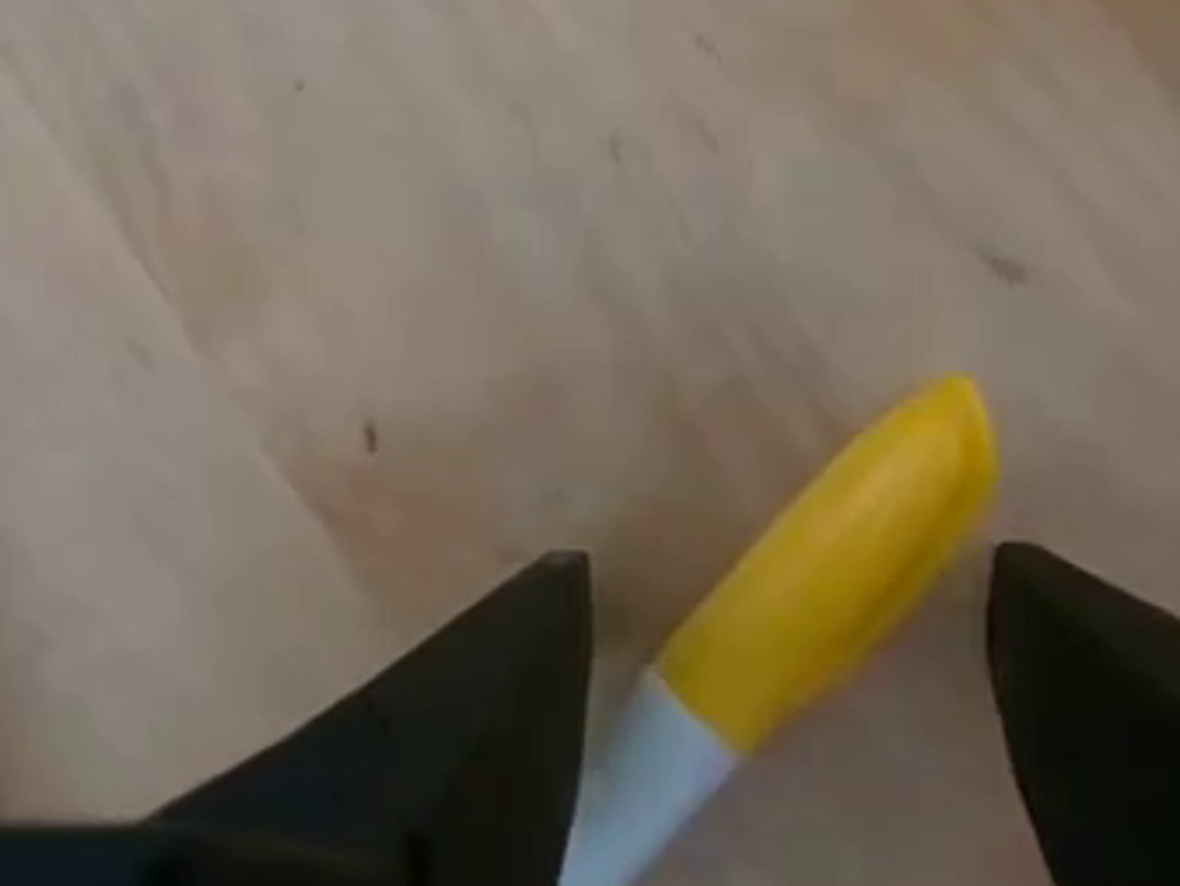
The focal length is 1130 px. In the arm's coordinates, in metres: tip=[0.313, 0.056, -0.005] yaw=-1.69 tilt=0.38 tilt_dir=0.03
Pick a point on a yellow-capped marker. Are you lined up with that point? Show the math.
Yellow-capped marker: pixel (814, 586)
Spot straight below the gripper: (783, 588)
Gap right in the image ≈ 0.003 m
Gap up in the image ≈ 0.000 m
Image right, in the arm's axes = (cos(yaw), sin(yaw)) = (cos(-1.69), sin(-1.69)) = (-0.119, -0.993)
Image up, in the arm's axes = (-sin(yaw), cos(yaw)) = (0.993, -0.119)
Move = gap right · image right + gap up · image up = 0.003 · (-0.119, -0.993) + 0.000 · (0.993, -0.119) = (0.000, -0.003) m
New position = tip + move = (0.313, 0.056) + (0.000, -0.003) = (0.313, 0.053) m
Length of the move = √(0.000² + (-0.003)²) = 0.003 m
Lined up (within 0.02 m)? 0.003 < 0.02, so yes
